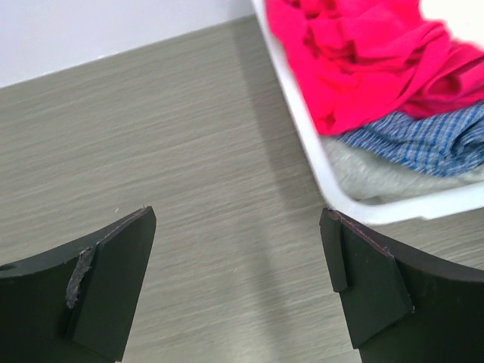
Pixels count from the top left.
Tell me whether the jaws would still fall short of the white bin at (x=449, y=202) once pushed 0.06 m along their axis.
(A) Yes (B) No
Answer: B
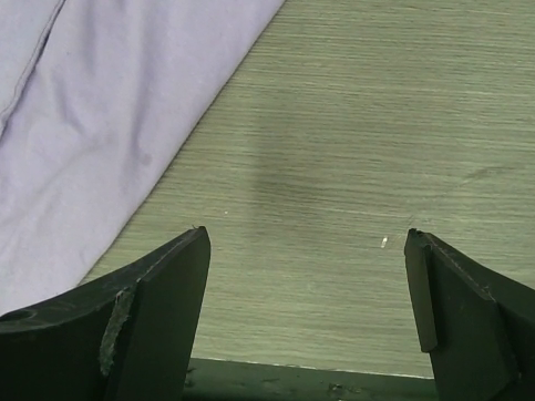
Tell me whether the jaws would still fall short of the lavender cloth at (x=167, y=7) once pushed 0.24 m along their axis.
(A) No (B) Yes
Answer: A
